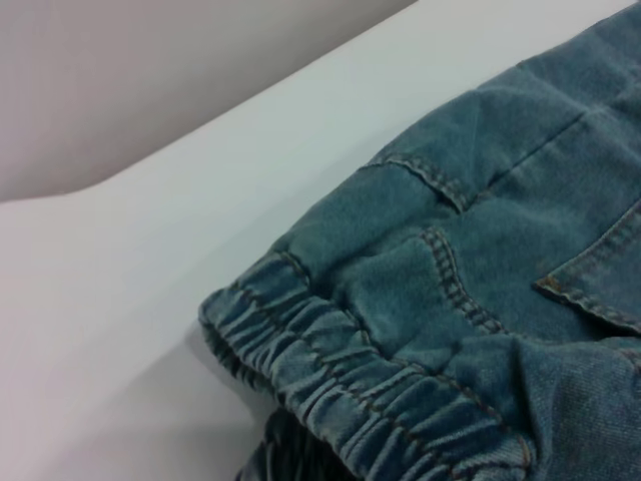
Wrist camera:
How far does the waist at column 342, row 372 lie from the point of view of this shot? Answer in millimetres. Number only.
209
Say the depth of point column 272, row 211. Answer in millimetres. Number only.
296
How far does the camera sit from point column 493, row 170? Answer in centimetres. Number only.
29
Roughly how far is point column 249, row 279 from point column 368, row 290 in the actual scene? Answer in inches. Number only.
2
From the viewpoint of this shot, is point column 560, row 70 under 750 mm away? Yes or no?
yes
